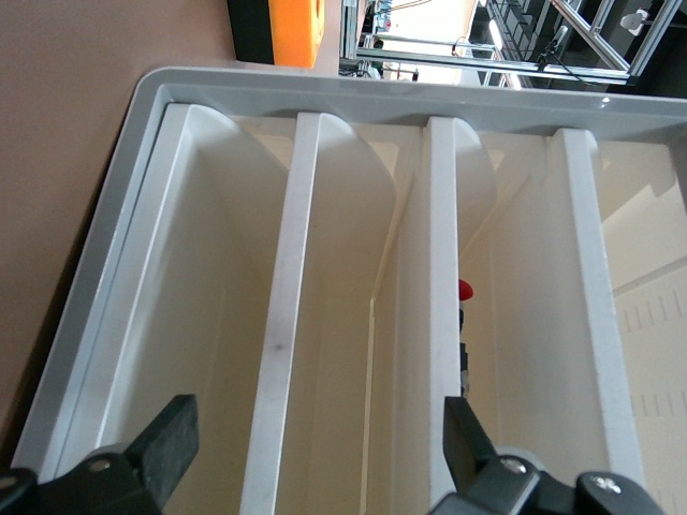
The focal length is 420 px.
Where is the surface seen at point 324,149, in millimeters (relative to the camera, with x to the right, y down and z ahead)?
(-12, -61, 225)

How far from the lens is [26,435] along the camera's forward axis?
0.146m

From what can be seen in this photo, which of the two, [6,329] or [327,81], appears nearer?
[6,329]

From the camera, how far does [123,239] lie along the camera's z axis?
0.589ft

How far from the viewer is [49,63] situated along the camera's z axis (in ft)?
0.496

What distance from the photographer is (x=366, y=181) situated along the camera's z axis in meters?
0.250

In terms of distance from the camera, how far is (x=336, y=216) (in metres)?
0.281

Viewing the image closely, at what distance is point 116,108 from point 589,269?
0.226m

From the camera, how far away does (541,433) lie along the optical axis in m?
0.196

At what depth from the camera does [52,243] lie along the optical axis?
6.34 inches

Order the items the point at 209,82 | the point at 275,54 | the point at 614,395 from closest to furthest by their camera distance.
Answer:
1. the point at 614,395
2. the point at 209,82
3. the point at 275,54

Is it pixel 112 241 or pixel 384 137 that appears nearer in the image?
pixel 112 241

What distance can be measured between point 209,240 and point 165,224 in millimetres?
53

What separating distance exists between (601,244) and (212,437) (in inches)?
9.64

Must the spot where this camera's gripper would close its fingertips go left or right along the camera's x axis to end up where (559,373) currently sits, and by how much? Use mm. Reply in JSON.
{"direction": "right", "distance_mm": 107}

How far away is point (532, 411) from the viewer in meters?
0.205

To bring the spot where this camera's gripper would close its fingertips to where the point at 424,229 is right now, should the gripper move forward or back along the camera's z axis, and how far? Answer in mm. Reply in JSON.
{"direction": "forward", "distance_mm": 32}

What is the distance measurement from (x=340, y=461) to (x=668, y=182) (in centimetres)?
36.9

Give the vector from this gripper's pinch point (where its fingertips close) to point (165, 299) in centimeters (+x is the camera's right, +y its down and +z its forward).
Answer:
(-7.5, -4.4, 3.1)

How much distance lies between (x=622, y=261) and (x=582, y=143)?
0.088m

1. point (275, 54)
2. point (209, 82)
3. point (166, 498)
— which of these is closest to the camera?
point (166, 498)

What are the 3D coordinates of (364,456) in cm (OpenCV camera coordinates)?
(1.8, 19.9, 42.5)

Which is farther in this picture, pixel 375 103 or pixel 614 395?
pixel 375 103

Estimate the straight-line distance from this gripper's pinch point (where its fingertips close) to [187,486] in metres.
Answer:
0.120

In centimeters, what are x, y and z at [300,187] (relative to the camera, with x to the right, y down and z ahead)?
(-2.2, -3.5, 19.6)

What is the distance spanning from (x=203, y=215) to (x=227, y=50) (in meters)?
0.165

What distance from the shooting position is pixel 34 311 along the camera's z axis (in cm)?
15.6
